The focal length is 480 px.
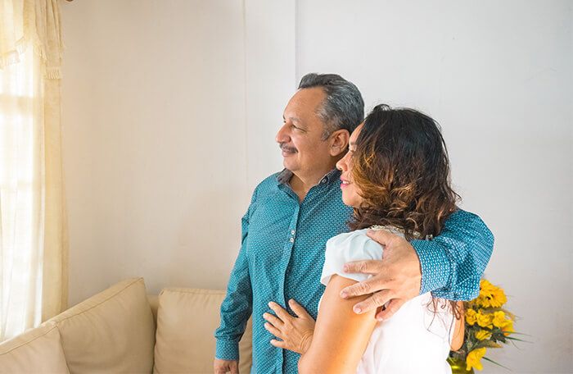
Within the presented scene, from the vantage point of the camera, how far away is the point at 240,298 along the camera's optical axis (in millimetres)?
1791

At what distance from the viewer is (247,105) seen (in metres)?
2.33

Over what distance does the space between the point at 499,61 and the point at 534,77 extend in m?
0.17

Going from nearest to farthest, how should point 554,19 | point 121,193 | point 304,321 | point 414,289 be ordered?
point 414,289 < point 304,321 < point 554,19 < point 121,193

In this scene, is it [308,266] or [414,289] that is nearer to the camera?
[414,289]

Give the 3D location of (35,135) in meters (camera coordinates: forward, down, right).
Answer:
(1.97, -0.21, -1.03)

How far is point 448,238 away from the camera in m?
1.04

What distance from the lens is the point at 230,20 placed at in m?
2.33

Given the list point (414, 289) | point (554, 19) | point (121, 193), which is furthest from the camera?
point (121, 193)

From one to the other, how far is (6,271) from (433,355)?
160 cm

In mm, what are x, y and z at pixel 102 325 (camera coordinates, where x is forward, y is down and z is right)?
(2037, 583, -777)

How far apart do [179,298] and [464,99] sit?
1593mm

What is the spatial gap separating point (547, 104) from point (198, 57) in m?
1.63

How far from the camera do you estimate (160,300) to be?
229 cm

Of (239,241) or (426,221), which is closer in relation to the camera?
(426,221)

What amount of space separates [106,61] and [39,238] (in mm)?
968

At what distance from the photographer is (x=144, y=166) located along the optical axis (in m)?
2.48

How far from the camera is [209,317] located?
2180mm

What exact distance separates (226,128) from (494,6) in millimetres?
1343

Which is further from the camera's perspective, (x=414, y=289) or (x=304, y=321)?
(x=304, y=321)

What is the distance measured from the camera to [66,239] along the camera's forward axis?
2.21 metres

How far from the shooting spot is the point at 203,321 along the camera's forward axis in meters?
2.18

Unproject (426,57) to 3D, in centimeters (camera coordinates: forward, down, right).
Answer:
(219, -59, 63)
